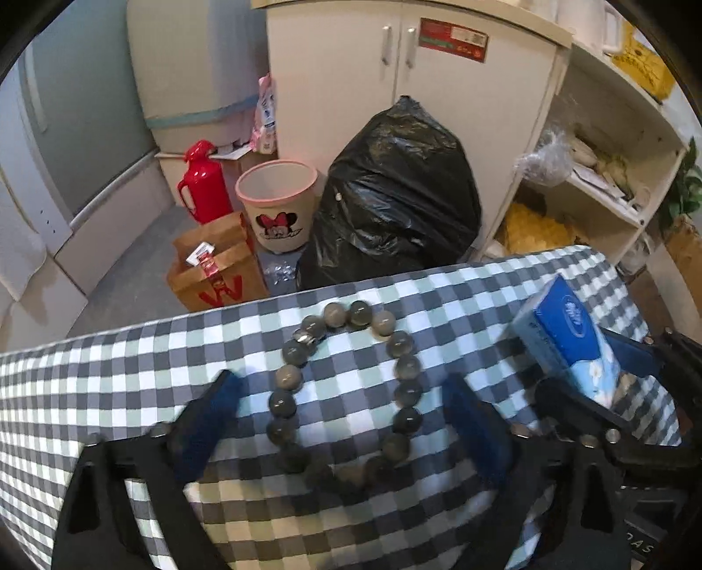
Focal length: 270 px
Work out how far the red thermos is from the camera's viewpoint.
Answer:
roughly 630 mm
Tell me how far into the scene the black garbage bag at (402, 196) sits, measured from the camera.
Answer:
roughly 539 mm
